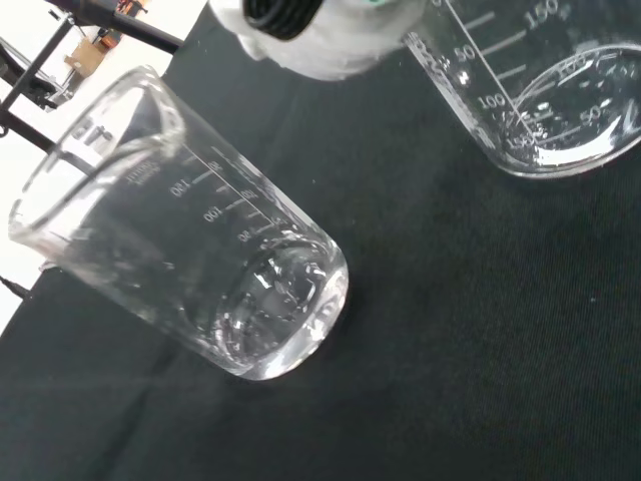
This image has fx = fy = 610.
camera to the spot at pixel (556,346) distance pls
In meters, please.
0.160 m
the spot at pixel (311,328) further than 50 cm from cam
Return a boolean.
false
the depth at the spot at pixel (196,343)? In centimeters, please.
21.0 cm
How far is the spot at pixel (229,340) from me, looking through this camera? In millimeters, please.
212 mm
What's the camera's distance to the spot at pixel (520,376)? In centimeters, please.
16.2 cm
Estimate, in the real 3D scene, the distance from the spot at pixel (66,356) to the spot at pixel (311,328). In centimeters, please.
19.7 cm
